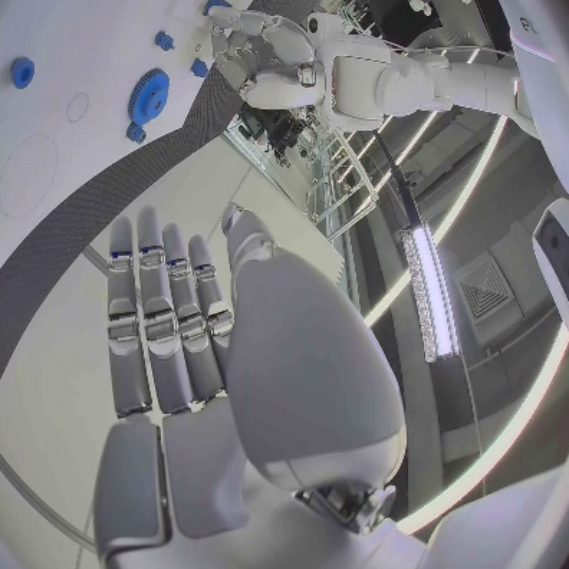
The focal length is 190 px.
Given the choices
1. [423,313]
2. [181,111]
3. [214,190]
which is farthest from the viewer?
[214,190]

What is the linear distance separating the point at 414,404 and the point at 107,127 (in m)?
3.34

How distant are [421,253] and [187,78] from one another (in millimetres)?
774

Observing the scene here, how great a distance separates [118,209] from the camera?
28.5 cm

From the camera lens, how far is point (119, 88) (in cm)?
11.2

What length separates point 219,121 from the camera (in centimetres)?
54.0

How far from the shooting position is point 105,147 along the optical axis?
147 mm

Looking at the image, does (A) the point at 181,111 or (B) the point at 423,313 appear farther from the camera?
(B) the point at 423,313

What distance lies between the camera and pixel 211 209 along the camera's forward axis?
4.094ft

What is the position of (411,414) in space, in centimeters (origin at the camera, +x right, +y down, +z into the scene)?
(184.8, 147.4, 226.6)

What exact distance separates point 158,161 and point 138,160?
9.7cm

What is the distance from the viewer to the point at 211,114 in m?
0.44

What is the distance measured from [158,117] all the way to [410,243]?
0.79 m

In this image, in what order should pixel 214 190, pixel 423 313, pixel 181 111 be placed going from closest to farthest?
pixel 181 111
pixel 423 313
pixel 214 190

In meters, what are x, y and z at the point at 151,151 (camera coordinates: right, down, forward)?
(-0.246, -0.202, 0.278)

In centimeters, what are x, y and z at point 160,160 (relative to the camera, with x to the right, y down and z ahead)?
(-27.1, -22.3, 34.1)

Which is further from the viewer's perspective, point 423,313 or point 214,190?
point 214,190

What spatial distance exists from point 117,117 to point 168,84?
0.248 feet

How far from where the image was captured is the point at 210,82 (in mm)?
293

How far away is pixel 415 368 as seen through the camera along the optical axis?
2.41 metres

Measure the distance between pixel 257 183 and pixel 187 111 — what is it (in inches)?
42.11

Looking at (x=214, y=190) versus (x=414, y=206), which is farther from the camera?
(x=214, y=190)

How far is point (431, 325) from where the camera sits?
0.55 m
